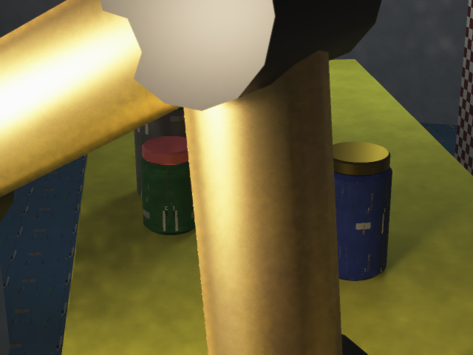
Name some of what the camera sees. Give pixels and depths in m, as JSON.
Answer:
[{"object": "jar", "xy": [361, 208], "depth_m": 0.907}]

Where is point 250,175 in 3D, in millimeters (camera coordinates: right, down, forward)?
(7, -1, 449)

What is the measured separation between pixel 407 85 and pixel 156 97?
3209mm

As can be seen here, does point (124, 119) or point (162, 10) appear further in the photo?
point (124, 119)

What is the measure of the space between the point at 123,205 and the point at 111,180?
0.09 metres

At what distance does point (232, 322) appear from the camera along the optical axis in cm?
48.2

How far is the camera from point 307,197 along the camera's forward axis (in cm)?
45.9

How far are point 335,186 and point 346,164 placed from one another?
26mm

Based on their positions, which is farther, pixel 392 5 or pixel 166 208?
pixel 392 5

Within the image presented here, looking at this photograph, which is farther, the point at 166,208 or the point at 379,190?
the point at 166,208

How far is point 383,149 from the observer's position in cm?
92.9

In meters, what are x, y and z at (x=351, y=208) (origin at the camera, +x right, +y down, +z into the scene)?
(0.118, 0.032, 0.908)

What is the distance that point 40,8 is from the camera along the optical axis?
3.81 metres

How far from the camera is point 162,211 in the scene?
1.04 meters

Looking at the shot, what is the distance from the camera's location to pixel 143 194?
1.05 m

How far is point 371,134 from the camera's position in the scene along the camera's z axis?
1.40 meters

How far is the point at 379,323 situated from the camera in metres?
0.86

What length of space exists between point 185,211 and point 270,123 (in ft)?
2.00
